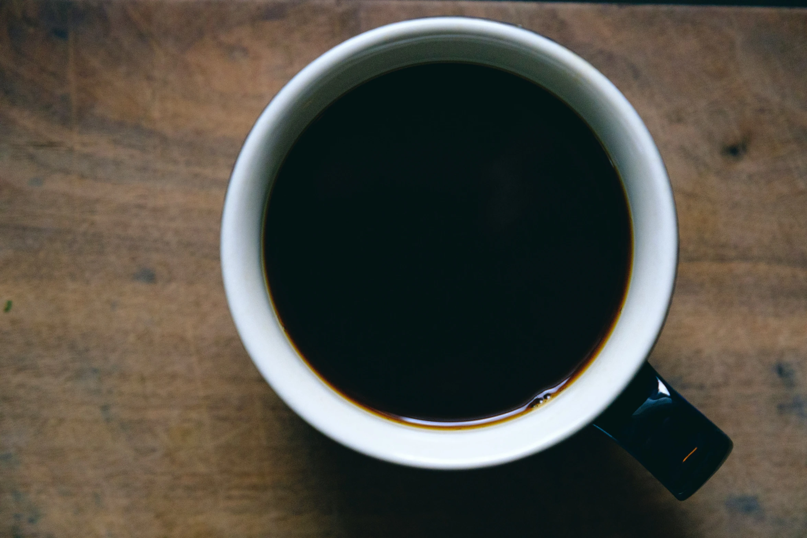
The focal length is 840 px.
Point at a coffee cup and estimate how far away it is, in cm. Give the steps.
Location: (612, 359)
Endpoints: (277, 93), (713, 469)
Span in the image = √((713 − 277)² + (469 − 93)²) = 576 px
Real span ≈ 10.9 cm
Depth = focal length × real span ÷ span in the image = 840 × 10.9 ÷ 576 = 15.9 cm
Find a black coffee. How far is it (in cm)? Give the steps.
Location: (448, 243)
Endpoints: (267, 263), (628, 221)
Span in the image = √((628 − 267)² + (263 − 221)²) = 363 px
Real span ≈ 7.6 cm
Depth = focal length × real span ÷ span in the image = 840 × 7.6 ÷ 363 = 17.6 cm
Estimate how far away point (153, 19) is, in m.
0.195
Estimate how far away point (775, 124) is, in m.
0.197
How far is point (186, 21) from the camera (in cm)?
19.5
